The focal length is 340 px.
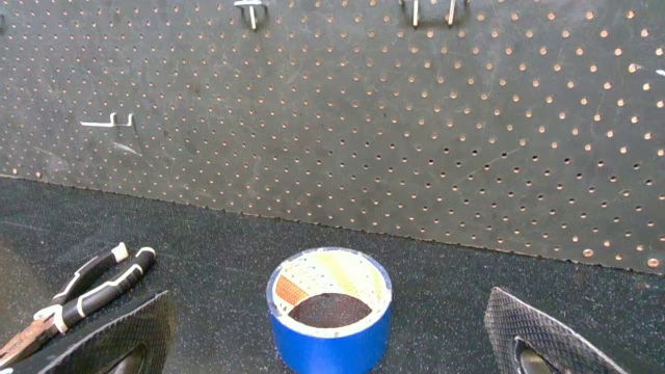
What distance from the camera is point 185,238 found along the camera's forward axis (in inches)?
15.49

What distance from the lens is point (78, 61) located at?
41.8 centimetres

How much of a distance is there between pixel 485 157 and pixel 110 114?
1.479 feet

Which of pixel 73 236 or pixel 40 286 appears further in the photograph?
pixel 73 236

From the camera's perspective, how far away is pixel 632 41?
0.256 meters

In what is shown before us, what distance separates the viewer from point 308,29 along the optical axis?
323 millimetres

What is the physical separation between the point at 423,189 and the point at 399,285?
0.101 m

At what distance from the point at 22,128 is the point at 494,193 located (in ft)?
2.082

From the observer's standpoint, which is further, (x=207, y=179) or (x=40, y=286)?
(x=207, y=179)

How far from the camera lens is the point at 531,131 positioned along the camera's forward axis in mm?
301

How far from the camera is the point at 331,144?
36.4 centimetres

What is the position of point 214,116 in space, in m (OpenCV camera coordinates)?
(-0.134, -0.085, 0.394)

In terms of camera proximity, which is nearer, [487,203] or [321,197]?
[487,203]

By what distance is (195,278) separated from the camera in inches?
13.22

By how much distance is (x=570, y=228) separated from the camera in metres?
0.324

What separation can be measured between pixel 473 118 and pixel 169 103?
0.338 meters

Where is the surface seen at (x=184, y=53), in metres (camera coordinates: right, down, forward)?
(-0.161, -0.151, 0.373)

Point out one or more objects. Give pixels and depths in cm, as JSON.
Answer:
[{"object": "tape roll", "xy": [329, 311], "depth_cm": 29.8}, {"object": "pliers", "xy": [90, 294], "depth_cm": 30.2}]
